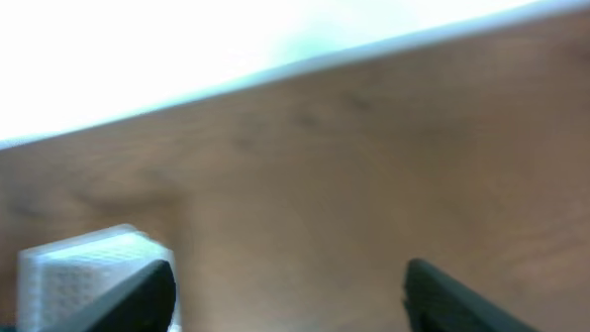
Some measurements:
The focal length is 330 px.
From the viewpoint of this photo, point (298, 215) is 42.2 centimetres away.
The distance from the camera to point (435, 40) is 48.5 centimetres.
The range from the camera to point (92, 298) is 40.0 centimetres.
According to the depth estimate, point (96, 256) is 37.6 centimetres from the camera.
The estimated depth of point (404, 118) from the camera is 45.1 centimetres.
